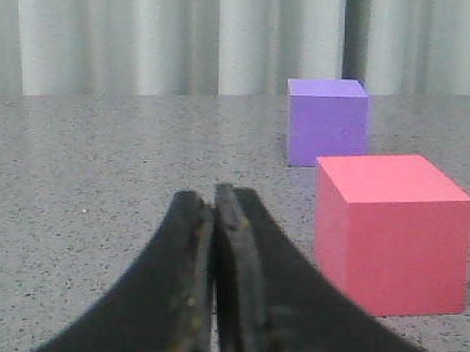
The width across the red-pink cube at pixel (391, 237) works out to 0.08 m.
